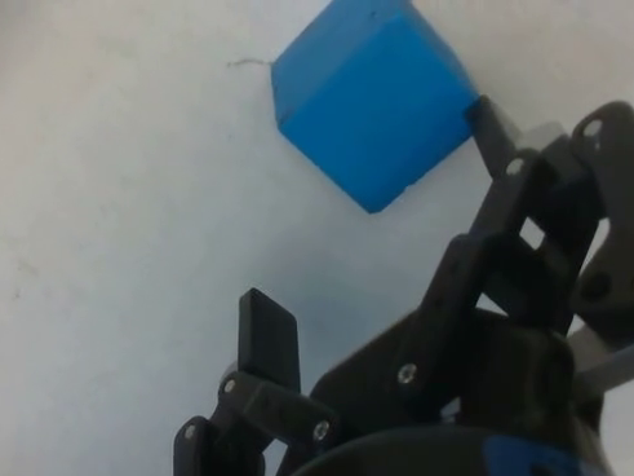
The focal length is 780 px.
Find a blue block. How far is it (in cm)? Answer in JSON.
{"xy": [373, 93], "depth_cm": 24.2}
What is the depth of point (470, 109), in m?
0.241
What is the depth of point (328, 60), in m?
0.247
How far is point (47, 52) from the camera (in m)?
0.283
